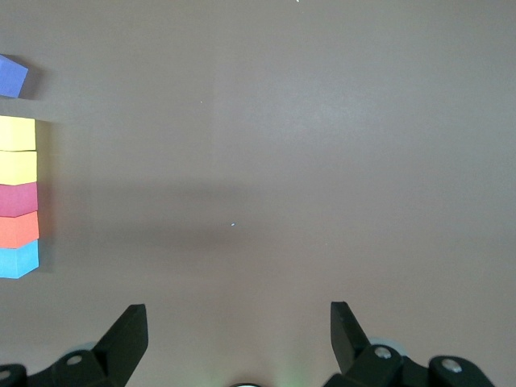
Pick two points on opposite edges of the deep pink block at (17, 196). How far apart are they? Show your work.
Physical size ≈ 5.7 cm
Opposite edges: (17, 185), (19, 215)
Apparent size = √((19 − 17)² + (215 − 185)²) = 30 px
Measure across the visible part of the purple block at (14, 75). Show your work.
Physical size ≈ 6.5 cm
Opposite edges: (14, 62), (14, 97)
Apparent size = 97 − 62 = 35 px
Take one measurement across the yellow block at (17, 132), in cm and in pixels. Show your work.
Physical size ≈ 5.8 cm
Opposite edges: (17, 118), (17, 150)
Apparent size = 150 − 118 = 32 px
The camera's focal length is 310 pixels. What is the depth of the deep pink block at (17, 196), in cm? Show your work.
Distance = focal length × physical size ÷ apparent size = 310 × 5.7 ÷ 30 = 58.9 cm
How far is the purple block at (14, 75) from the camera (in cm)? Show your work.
Distance = focal length × physical size ÷ apparent size = 310 × 6.5 ÷ 35 = 57.6 cm
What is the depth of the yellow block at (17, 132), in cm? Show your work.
Distance = focal length × physical size ÷ apparent size = 310 × 5.8 ÷ 32 = 56.2 cm
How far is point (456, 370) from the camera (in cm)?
9.2
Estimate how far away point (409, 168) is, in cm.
61.6
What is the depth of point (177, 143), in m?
0.609
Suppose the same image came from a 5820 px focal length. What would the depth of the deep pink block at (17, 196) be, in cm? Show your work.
Distance = focal length × physical size ÷ apparent size = 5820 × 5.7 ÷ 30 = 1105.8 cm
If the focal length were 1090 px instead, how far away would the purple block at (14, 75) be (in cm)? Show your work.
Distance = focal length × physical size ÷ apparent size = 1090 × 6.5 ÷ 35 = 202.4 cm
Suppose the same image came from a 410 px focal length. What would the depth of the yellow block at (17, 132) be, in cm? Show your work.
Distance = focal length × physical size ÷ apparent size = 410 × 5.8 ÷ 32 = 74.3 cm
